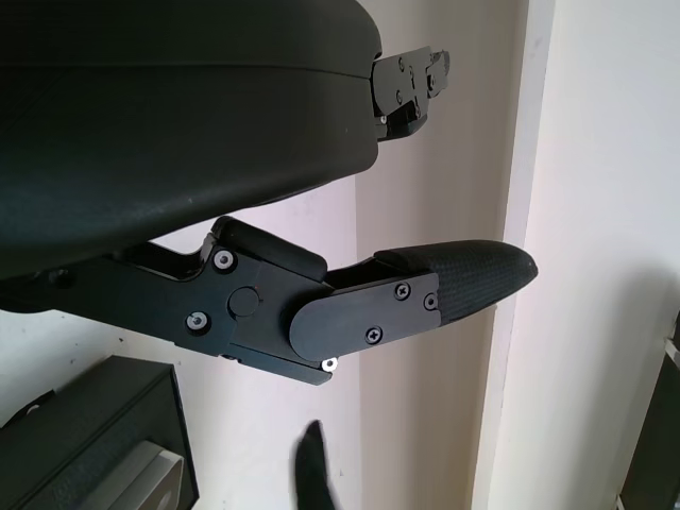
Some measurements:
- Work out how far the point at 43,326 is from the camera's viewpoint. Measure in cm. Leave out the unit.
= 13.5
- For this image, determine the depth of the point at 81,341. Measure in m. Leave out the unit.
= 0.149
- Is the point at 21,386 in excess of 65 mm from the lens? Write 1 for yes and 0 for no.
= 1
